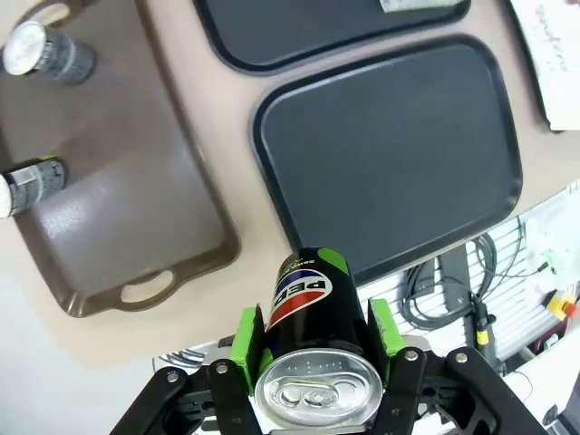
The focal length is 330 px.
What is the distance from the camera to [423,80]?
1.142 feet

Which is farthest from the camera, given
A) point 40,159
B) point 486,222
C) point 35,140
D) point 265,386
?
point 486,222

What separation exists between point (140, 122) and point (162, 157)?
1.90 inches

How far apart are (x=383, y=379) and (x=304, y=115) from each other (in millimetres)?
302

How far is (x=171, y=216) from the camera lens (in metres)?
0.372

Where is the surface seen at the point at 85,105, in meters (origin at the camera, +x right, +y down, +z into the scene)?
(-0.243, -0.138, 0.321)

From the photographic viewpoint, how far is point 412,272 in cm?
57.3

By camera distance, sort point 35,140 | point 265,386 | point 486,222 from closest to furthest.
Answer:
point 265,386, point 35,140, point 486,222

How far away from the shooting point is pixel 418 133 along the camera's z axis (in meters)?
0.367

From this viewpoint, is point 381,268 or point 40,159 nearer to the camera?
point 40,159

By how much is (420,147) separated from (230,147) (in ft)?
0.739

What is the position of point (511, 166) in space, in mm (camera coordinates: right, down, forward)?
(314, -78, 387)

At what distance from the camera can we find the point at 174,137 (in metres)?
0.345

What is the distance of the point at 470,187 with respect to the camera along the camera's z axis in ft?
1.290

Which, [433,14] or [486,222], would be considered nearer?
[433,14]

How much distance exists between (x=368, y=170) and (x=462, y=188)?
0.138 m

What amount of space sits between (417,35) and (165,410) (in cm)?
42.2

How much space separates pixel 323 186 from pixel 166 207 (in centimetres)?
18.7

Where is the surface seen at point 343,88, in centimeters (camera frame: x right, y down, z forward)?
(6.1, -15.0, 34.6)

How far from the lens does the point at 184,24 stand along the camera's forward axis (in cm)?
31.0

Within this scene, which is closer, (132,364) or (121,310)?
(121,310)

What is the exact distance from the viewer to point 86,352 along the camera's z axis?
427 mm

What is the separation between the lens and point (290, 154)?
36.3 cm
